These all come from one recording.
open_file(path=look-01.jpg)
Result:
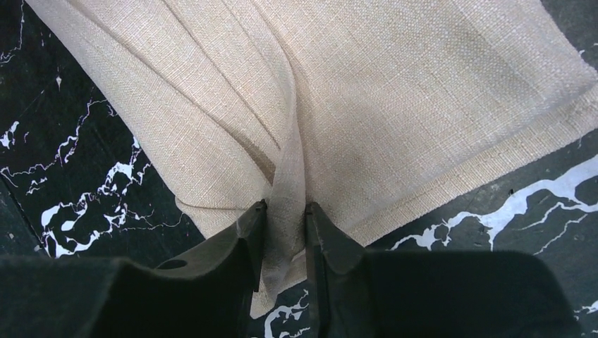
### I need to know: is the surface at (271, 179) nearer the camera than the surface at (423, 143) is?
Nope.

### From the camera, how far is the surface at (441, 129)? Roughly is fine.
13 cm.

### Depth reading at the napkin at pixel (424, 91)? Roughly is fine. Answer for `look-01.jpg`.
12 cm.

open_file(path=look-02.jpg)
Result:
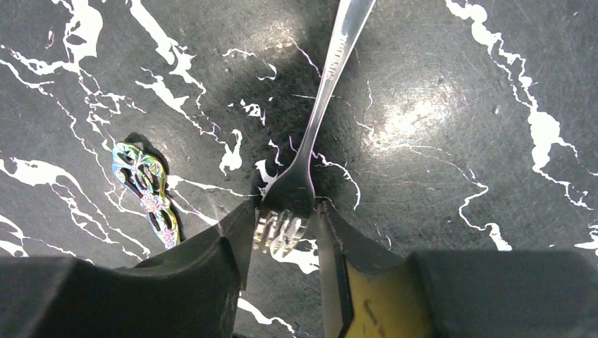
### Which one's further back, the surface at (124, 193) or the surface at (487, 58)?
The surface at (124, 193).

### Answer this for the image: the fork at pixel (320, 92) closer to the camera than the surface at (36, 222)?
Yep.

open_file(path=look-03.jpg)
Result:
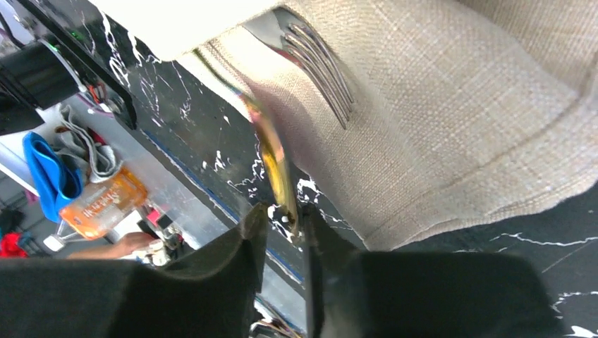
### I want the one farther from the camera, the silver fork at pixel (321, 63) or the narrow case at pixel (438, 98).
The silver fork.

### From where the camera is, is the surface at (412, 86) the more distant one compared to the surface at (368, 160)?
Nope.

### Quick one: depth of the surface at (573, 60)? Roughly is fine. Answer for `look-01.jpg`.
11 cm.

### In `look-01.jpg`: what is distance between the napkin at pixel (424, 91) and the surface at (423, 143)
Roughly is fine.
2 cm.

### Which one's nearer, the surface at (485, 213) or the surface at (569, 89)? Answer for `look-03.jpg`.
The surface at (569, 89).

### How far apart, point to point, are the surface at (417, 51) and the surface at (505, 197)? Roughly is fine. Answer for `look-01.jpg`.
7 cm.

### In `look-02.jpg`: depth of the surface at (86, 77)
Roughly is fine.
13 cm.

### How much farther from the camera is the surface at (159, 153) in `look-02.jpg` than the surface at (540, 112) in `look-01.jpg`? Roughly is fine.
3 cm.

